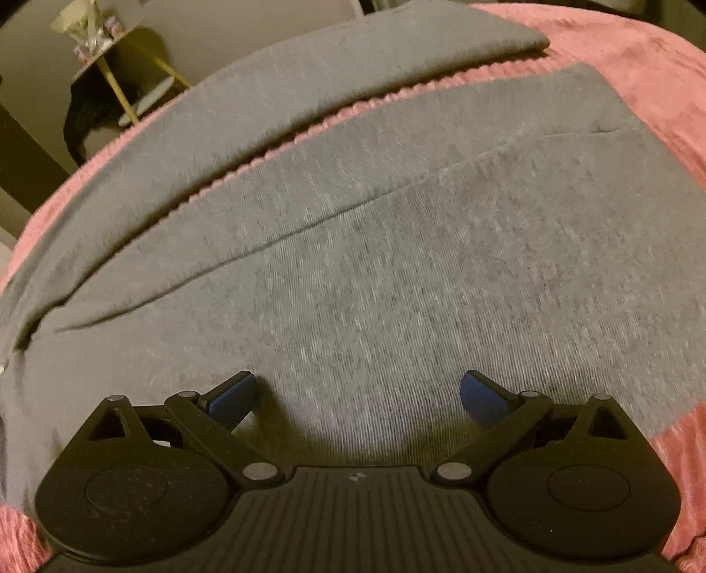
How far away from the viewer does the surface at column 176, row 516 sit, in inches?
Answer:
1.6 in
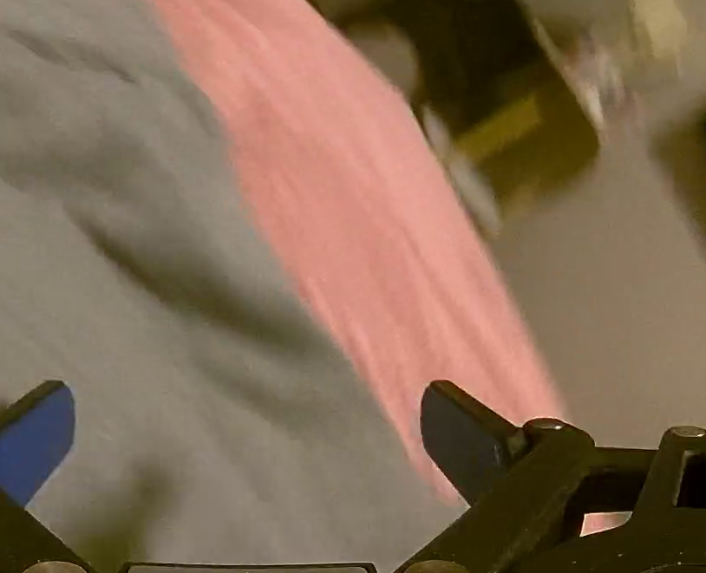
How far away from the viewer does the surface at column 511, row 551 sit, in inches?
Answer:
2.9 in
